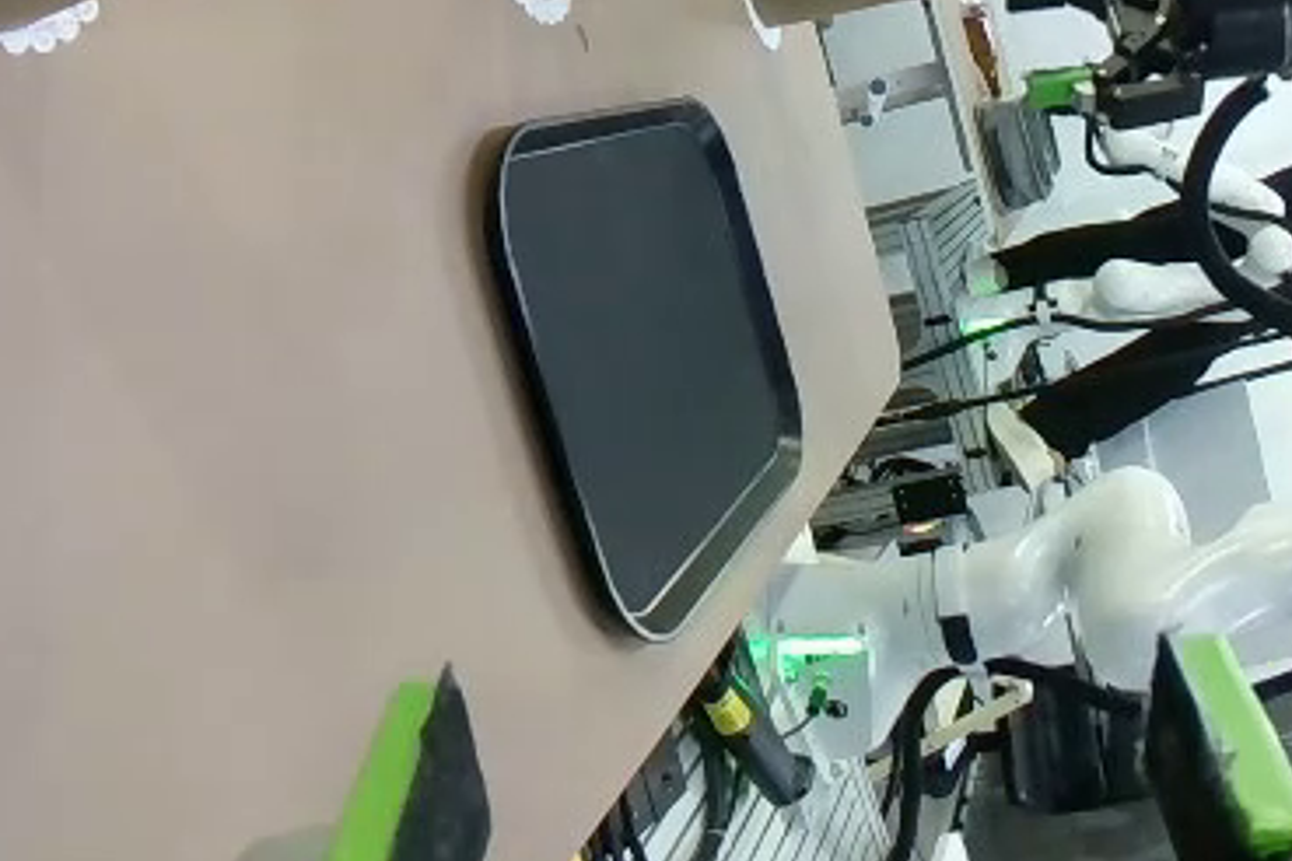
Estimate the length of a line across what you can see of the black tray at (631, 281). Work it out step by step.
Actual span ≈ 26.2 cm
Opposite edges: (585, 116), (717, 577)
Span in the image = sqrt((717 - 585)^2 + (577 - 116)^2) = 480 px
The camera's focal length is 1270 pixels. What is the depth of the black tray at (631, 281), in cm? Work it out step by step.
Distance = focal length * actual span / span in the image = 1270 * 26.2 / 480 = 69.3 cm
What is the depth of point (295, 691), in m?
0.363
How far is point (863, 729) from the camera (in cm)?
108.4
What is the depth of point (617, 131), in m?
0.723
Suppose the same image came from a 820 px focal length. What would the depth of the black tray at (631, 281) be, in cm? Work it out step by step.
Distance = focal length * actual span / span in the image = 820 * 26.2 / 480 = 44.8 cm
